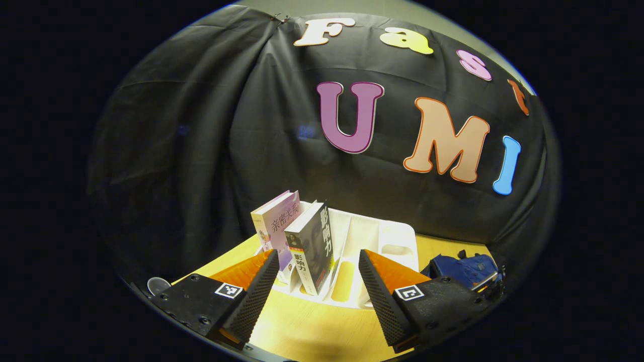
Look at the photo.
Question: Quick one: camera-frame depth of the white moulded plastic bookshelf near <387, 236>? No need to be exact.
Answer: 358 millimeters

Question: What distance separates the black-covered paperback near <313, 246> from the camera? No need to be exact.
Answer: 305 millimeters

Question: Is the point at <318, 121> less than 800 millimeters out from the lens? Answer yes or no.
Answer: Yes

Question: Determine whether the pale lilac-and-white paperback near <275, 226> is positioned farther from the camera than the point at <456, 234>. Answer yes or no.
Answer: No

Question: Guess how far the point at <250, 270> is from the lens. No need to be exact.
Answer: 92 millimeters

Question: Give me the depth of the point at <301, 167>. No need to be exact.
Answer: 702 millimeters

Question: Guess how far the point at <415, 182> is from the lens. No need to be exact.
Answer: 543 millimeters

